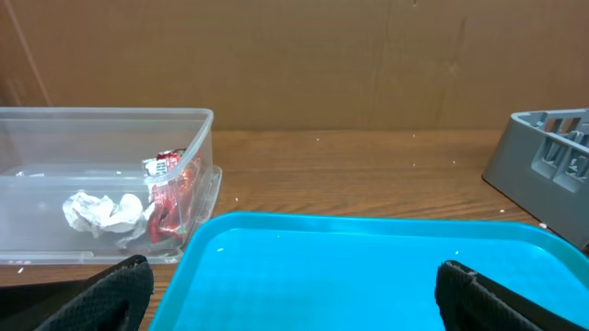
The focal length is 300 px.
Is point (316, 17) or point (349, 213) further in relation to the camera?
point (316, 17)

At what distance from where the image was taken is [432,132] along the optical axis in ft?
2.050

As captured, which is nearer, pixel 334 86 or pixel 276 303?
pixel 276 303

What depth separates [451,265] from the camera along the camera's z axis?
89 mm

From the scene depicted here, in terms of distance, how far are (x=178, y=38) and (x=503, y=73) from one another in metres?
0.628

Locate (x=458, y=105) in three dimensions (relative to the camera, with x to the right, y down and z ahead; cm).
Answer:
(33.8, -12.7, 61.6)

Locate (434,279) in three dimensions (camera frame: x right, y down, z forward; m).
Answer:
(0.138, 0.113, 0.294)

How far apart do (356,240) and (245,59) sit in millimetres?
390

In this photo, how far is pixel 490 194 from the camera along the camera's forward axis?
431 mm

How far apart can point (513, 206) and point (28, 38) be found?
32.67 inches

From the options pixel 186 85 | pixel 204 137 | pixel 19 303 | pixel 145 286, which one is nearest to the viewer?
pixel 145 286

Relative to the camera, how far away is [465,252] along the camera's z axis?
0.327 m

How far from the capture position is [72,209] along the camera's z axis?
0.293 m

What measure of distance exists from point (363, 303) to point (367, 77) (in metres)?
0.436

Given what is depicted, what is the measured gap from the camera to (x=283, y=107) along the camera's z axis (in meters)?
0.601

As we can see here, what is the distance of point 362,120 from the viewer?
62.3 centimetres

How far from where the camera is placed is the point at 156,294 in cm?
27.8
